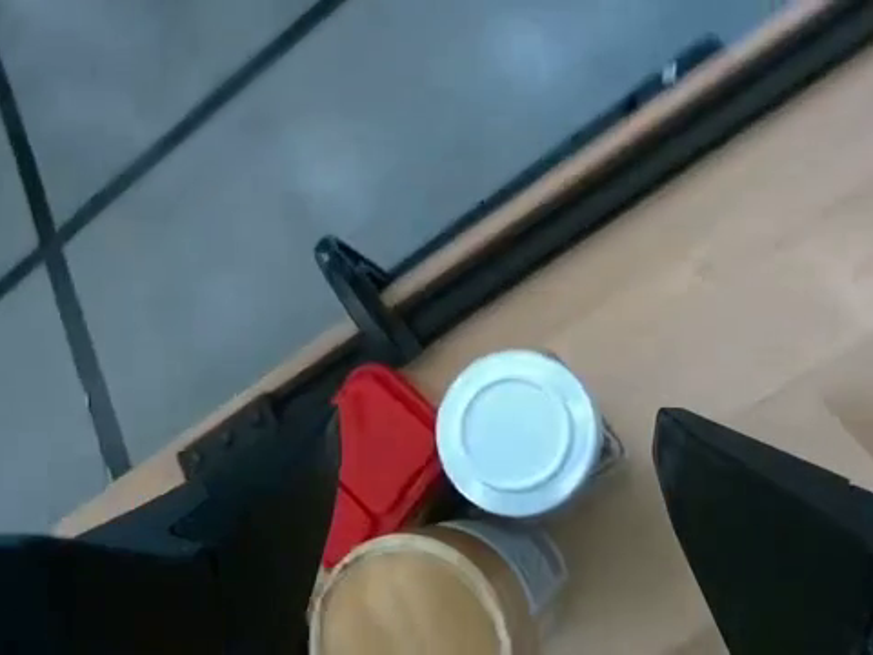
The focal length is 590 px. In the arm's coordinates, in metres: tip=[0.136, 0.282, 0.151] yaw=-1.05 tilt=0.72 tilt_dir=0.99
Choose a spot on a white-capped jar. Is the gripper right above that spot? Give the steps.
White-capped jar: pixel (519, 433)
Spot straight below the gripper: (541, 455)
Error right in the image ≈ -0.006 m
Error up in the image ≈ 0.006 m
Image right, in the arm's axes = (cos(yaw), sin(yaw)) = (cos(-1.05), sin(-1.05)) = (0.498, -0.867)
Image up, in the arm's axes = (-sin(yaw), cos(yaw)) = (0.867, 0.498)
Move = error right × image right + error up × image up = -0.006 × (0.498, -0.867) + 0.006 × (0.867, 0.498) = (0.002, 0.008) m
Goal = tip + move = (0.136, 0.282) + (0.002, 0.008) = (0.138, 0.290) m
Length of the move = √(0.002² + 0.008²) = 0.008 m
Lined up (within 0.02 m)? 0.008 < 0.02, so yes
